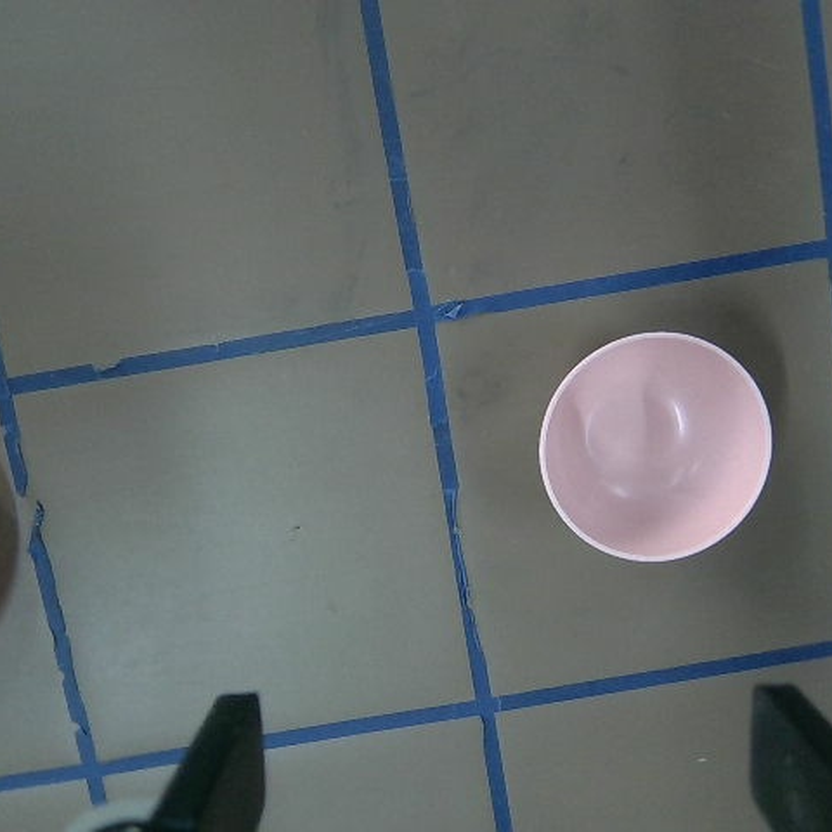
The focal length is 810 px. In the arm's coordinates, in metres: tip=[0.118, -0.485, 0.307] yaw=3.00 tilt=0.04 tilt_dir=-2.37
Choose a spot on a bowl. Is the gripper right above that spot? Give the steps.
Bowl: pixel (656, 425)
Spot straight below the gripper: (456, 478)
Gap right in the picture ≈ 0.115 m
Gap up in the picture ≈ 0.030 m
Picture right, in the arm's axes = (cos(yaw), sin(yaw)) = (cos(3.00), sin(3.00)) = (-0.990, 0.141)
Picture up, in the arm's axes = (-sin(yaw), cos(yaw)) = (-0.141, -0.990)
Move = gap right * picture right + gap up * picture up = 0.115 * (-0.990, 0.141) + 0.030 * (-0.141, -0.990) = (-0.118, -0.013) m
New position = tip + move = (0.118, -0.485) + (-0.118, -0.013) = (0.000, -0.498) m
Distance to move = sqrt((-0.118)^2 + (-0.013)^2) = 0.119 m
Lined up (within 0.02 m)? 0.119 >= 0.02, so no
